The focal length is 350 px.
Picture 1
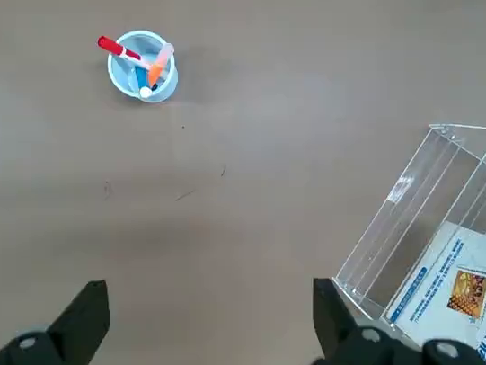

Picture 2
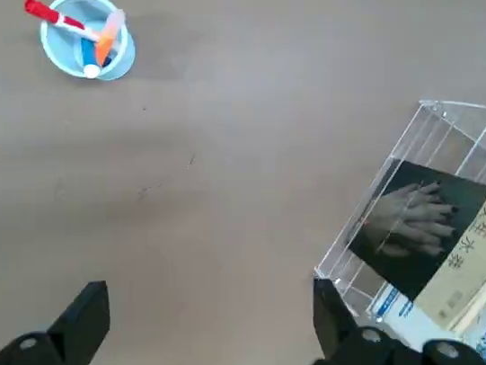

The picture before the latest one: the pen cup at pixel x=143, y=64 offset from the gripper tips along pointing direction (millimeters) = 356
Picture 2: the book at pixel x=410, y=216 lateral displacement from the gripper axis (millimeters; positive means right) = +251
